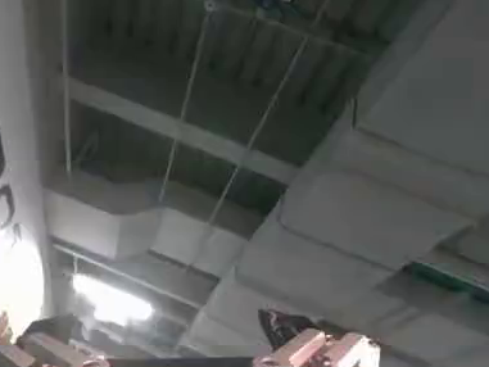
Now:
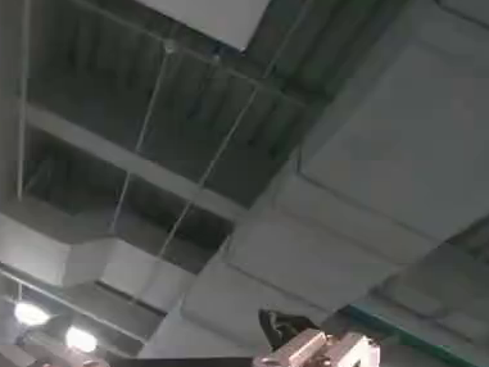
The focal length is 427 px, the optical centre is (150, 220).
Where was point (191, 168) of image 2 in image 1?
[238, 132]
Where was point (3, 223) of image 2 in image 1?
[55, 200]
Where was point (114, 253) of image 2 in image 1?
[165, 222]
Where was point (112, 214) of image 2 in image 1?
[160, 184]
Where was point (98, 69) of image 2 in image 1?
[137, 37]
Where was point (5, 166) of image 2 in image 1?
[53, 143]
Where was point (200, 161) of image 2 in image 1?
[247, 123]
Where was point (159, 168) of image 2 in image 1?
[206, 134]
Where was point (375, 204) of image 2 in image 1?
[441, 154]
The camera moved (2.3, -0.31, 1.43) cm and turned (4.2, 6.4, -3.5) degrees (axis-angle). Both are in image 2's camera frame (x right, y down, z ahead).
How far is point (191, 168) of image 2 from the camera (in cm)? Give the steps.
Match in image 1: (238, 132)
Lens distortion: small
Corrected for the turn = (238, 132) rotated by (-4.2, -6.4, 3.5) degrees = (193, 169)
Shift in x = 193 − 191 = 2 px, too small to triangulate
Estimated depth ≈ 419.1 cm
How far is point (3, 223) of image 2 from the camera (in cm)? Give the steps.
Match in image 1: (55, 200)
Lens distortion: small
Corrected for the turn = (55, 200) rotated by (-4.2, -6.4, 3.5) degrees = (4, 224)
Shift in x = 4 − 3 = 1 px, too small to triangulate
Estimated depth ≈ 577.9 cm
